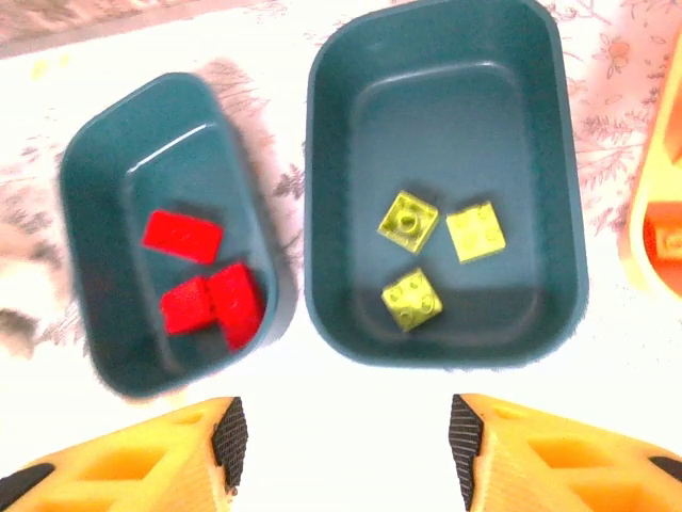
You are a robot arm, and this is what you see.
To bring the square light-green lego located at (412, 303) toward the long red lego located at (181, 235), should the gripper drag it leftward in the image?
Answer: Yes.
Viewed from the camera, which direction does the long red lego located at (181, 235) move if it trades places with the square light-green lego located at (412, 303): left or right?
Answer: Right.
